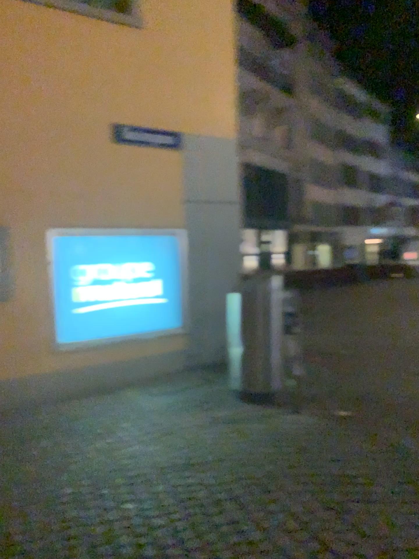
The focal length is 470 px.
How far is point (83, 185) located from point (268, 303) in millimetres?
2304

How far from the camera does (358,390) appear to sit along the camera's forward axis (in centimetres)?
476

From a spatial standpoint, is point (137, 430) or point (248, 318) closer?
point (137, 430)

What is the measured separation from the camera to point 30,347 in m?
4.72

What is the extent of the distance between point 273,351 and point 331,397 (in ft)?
2.37

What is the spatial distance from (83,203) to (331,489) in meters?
3.59

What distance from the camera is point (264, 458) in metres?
3.37

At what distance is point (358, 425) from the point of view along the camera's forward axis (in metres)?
3.94

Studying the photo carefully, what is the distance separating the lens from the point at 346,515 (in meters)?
2.64

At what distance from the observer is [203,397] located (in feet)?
15.5

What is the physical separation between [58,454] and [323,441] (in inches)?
79.3

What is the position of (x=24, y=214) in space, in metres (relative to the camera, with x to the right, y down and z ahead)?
(-1.81, -0.58, 4.62)

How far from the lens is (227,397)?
472cm

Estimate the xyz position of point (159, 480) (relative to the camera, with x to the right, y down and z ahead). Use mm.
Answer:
(-325, 1365, 3113)

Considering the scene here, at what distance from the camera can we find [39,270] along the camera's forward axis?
473cm

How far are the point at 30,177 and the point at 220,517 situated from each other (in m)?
3.56

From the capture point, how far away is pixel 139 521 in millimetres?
2670

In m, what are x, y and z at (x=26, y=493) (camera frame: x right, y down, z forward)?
(-1.17, 1.41, 3.03)

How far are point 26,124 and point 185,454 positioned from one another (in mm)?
3471
